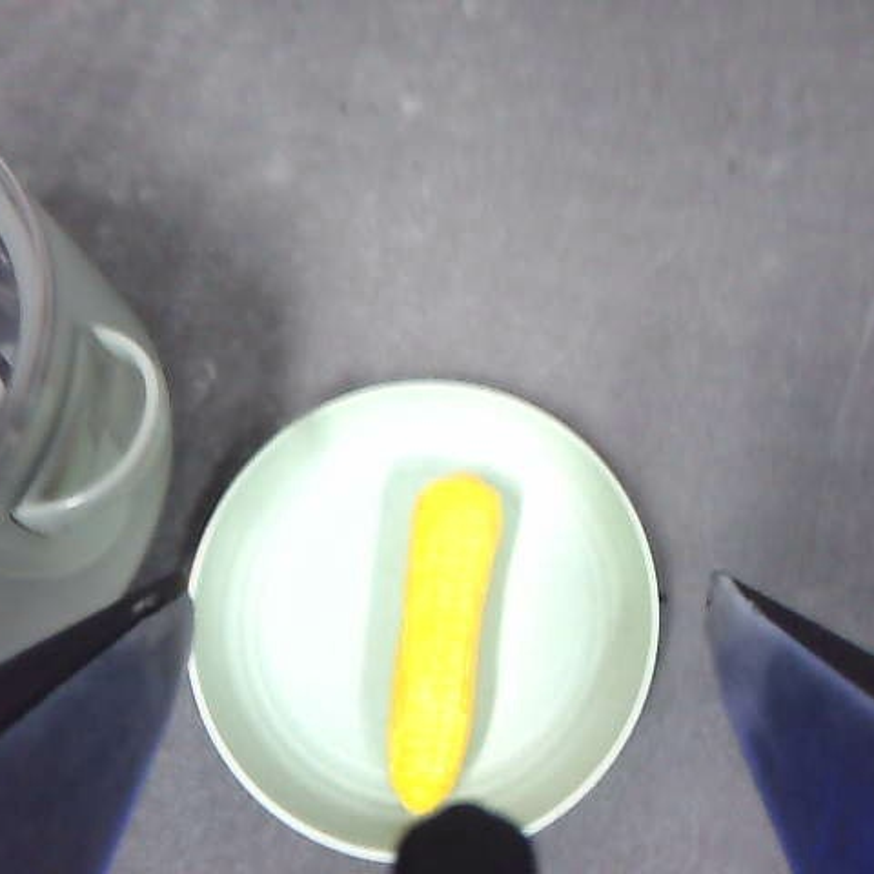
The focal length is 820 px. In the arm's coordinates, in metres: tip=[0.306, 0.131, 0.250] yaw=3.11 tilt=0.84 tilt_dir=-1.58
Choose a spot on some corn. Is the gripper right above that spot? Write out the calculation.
Corn: pixel (447, 638)
Spot straight below the gripper: (454, 740)
Error right in the image ≈ -0.004 m
Error up in the image ≈ 0.038 m
Image right, in the arm's axes = (cos(yaw), sin(yaw)) = (cos(3.11), sin(3.11)) = (-1.000, 0.032)
Image up, in the arm's axes = (-sin(yaw), cos(yaw)) = (-0.032, -1.000)
Move = error right * image right + error up * image up = -0.004 * (-1.000, 0.032) + 0.038 * (-0.032, -1.000) = (0.003, -0.038) m
New position = tip + move = (0.306, 0.131) + (0.003, -0.038) = (0.309, 0.093) m
Distance to move = sqrt(0.003^2 + (-0.038)^2) = 0.038 m
Lined up (within 0.02 m)? 0.038 >= 0.02, so no
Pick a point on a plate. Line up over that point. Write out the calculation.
Plate: pixel (274, 599)
Spot straight below the gripper: (454, 740)
Error right in the image ≈ -0.083 m
Error up in the image ≈ 0.062 m
Image right, in the arm's axes = (cos(yaw), sin(yaw)) = (cos(3.11), sin(3.11)) = (-1.000, 0.032)
Image up, in the arm's axes = (-sin(yaw), cos(yaw)) = (-0.032, -1.000)
Move = error right * image right + error up * image up = -0.083 * (-1.000, 0.032) + 0.062 * (-0.032, -1.000) = (0.081, -0.065) m
New position = tip + move = (0.306, 0.131) + (0.081, -0.065) = (0.387, 0.066) m
Distance to move = sqrt(0.081^2 + (-0.065)^2) = 0.104 m
Lined up before the move (within 0.02 m)? 0.104 >= 0.02, so no
